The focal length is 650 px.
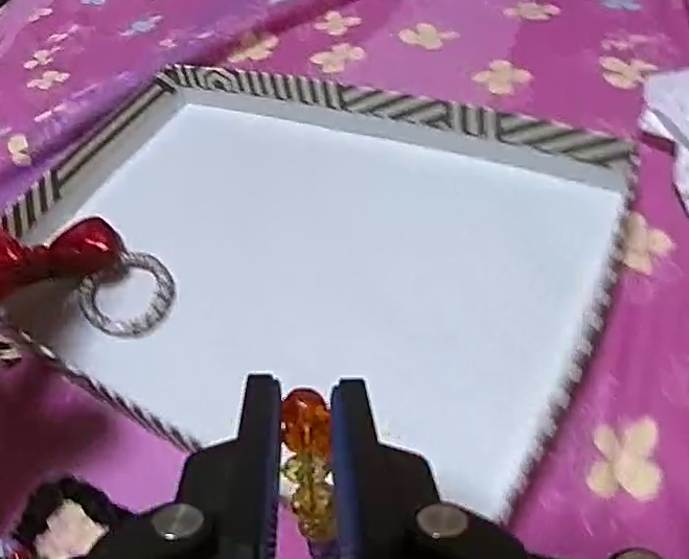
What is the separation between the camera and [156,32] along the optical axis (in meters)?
0.58

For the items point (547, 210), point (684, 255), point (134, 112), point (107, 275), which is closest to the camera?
point (684, 255)

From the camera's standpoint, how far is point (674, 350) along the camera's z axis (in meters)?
0.26

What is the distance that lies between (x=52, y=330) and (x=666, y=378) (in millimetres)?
313

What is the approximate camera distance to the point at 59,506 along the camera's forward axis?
0.26 m

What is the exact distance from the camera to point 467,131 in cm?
34.8

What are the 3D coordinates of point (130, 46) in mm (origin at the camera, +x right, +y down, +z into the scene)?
(-207, -226, 569)

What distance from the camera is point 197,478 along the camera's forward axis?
90 millimetres

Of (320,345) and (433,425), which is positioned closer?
(433,425)

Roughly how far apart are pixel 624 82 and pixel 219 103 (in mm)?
288

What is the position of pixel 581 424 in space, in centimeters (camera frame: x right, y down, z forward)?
(9.7, 6.0, 24.4)

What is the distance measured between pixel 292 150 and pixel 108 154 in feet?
0.42

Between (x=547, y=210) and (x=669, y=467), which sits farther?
(x=547, y=210)

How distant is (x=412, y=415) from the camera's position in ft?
0.87

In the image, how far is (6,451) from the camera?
11.23 inches

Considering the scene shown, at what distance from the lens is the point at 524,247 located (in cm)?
31.3

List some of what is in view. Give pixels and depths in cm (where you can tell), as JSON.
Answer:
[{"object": "red bow", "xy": [10, 259], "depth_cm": 32.4}, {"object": "tray", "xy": [429, 118], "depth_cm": 35.8}, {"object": "orange bead bracelet", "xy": [303, 421]}, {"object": "black hair tie", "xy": [63, 526]}, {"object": "ring hair tie", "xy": [128, 306]}]

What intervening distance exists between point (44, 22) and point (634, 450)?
0.73 metres
